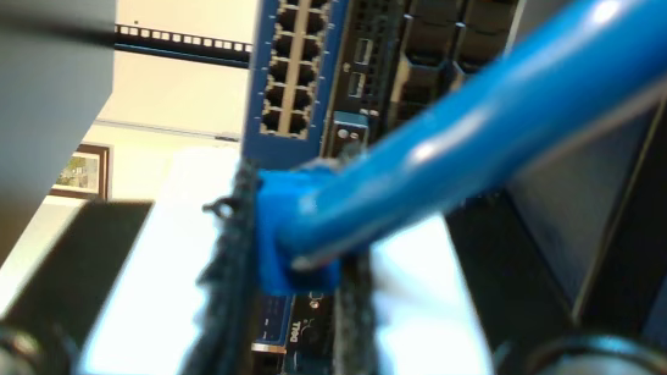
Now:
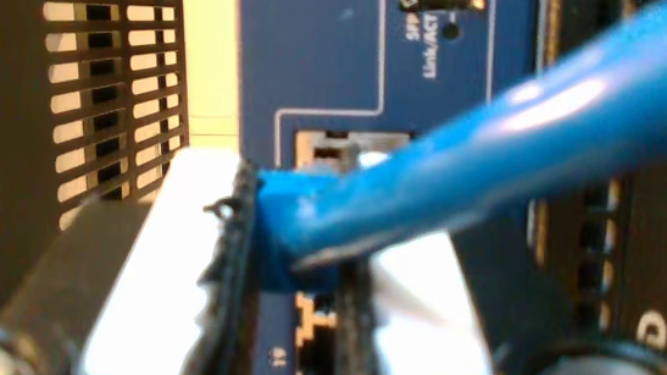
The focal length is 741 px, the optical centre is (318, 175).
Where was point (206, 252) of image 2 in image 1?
moved
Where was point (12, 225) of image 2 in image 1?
out of view
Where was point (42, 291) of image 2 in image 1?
on the gripper
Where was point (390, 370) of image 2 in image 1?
moved
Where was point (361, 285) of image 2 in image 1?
on the gripper
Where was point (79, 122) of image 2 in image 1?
out of view
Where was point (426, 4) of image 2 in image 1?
out of view
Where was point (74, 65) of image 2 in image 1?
out of view
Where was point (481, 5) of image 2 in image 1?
out of view
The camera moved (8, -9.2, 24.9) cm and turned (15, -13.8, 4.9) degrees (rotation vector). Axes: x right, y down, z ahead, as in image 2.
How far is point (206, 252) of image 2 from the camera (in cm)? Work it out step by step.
Match in image 1: it moved, so can't triangulate
Estimated depth ≈ 8.3 cm
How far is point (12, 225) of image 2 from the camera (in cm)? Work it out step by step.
Match in image 1: out of view, so can't triangulate
Estimated depth ≈ 31.7 cm
